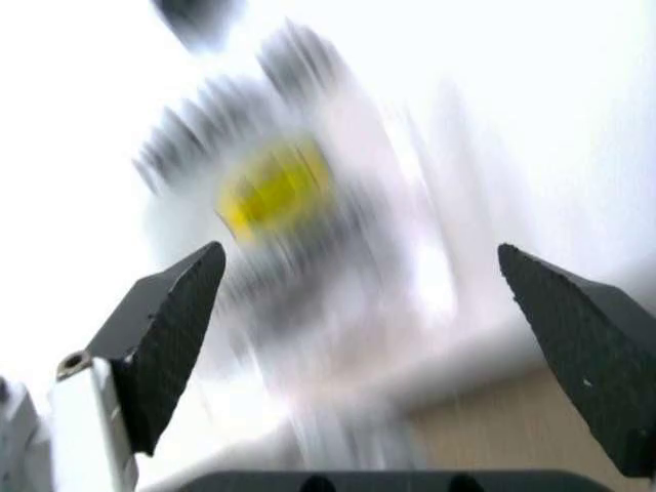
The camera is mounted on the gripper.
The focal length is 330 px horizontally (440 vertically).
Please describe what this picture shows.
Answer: Two dark gripper fingers frame a heavily blurred, translucent item with grey markings and a yellow patch, set against a mostly white background with a brown area at the lower right.
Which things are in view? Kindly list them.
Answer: Two dark gripper fingers, a blurred packet-like item with a yellow patch, a white surface, a brown area
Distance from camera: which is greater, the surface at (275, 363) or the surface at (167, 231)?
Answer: the surface at (275, 363)
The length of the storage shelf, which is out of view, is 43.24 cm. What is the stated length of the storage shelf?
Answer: 43.24 cm
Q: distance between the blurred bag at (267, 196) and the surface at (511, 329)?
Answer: 373 mm
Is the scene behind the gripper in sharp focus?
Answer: No, it is heavily blurred.
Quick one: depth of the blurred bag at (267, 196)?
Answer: 383 mm
